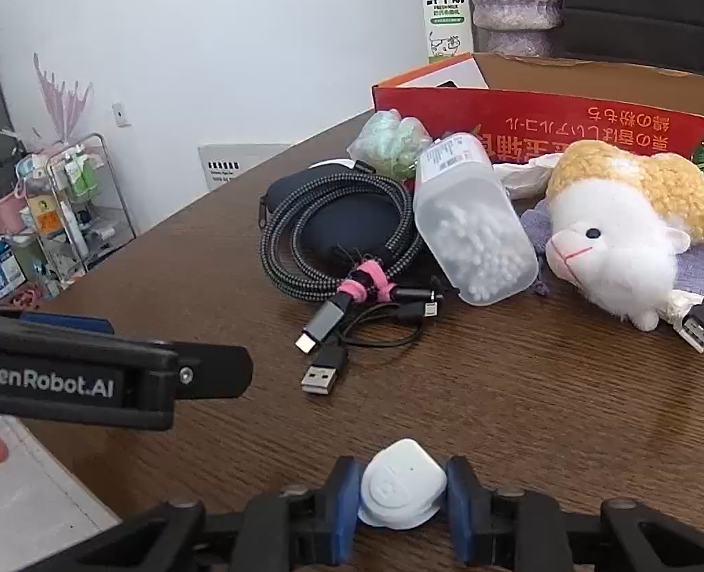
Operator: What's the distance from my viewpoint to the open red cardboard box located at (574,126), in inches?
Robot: Its depth is about 13.0 inches.
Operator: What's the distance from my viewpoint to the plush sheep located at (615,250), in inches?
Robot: Its depth is about 7.8 inches.
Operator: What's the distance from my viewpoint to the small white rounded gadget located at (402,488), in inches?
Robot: Its depth is about 4.8 inches.
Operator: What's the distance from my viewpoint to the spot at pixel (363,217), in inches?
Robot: Its depth is about 11.3 inches.
